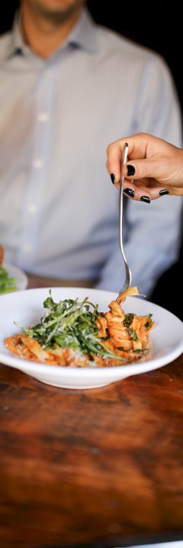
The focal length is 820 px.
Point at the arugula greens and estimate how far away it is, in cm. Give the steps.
Pixel: (70, 328)
Edge pixels: (14, 322), (127, 360)
Apparent span = sqrt((127 - 14)^2 + (360 - 322)^2) = 119 px
True span: about 13.7 cm
Distance = focal length * true span / apparent span = 820 * 13.7 / 119 = 94.4 cm
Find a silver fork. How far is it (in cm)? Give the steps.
Pixel: (126, 266)
Edge pixels: (119, 297), (125, 143)
Apparent span = sqrt((125 - 119)^2 + (297 - 143)^2) = 154 px
True span: about 19.3 cm
Distance = focal length * true span / apparent span = 820 * 19.3 / 154 = 102.8 cm
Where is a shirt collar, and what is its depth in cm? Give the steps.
Pixel: (74, 38)
Edge pixels: (10, 40), (95, 32)
Apparent span = sqrt((95 - 10)^2 + (40 - 32)^2) = 85 px
True span: about 16.9 cm
Distance = focal length * true span / apparent span = 820 * 16.9 / 85 = 163.0 cm
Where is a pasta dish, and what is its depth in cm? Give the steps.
Pixel: (85, 334)
Edge pixels: (4, 340), (153, 326)
Apparent span = sqrt((153 - 4)^2 + (340 - 326)^2) = 150 px
True span: about 17.2 cm
Distance = focal length * true span / apparent span = 820 * 17.2 / 150 = 94.0 cm
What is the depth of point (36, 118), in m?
1.615
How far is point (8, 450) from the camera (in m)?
0.828
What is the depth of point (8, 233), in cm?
165.4
